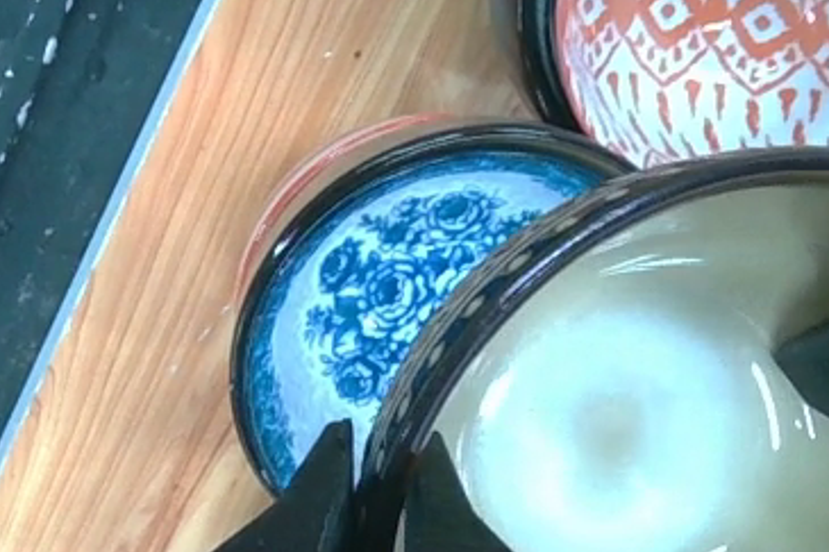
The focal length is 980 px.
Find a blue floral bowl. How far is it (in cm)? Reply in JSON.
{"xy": [384, 239], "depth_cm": 28.0}
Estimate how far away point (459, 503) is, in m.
0.111
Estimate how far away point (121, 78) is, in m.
0.292
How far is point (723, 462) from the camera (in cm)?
17.8
